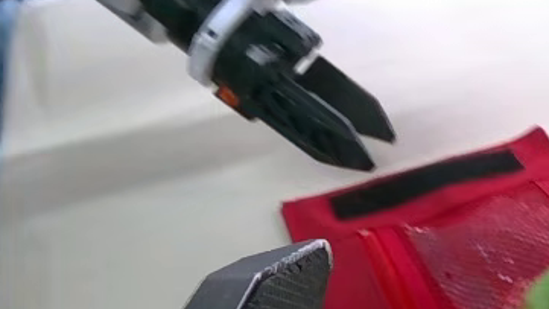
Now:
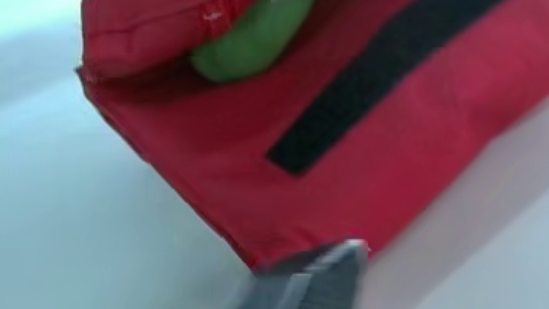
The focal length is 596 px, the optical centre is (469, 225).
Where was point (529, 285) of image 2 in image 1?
out of view
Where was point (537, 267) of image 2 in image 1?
out of view
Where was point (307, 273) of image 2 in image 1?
on the gripper
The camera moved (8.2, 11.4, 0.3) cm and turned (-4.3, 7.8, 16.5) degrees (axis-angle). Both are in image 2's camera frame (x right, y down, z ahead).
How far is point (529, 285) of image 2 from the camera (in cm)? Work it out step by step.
Match in image 1: out of view, so can't triangulate
Estimated depth ~ 18.6 cm
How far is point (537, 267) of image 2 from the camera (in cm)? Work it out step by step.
Match in image 1: out of view, so can't triangulate
Estimated depth ~ 19.2 cm
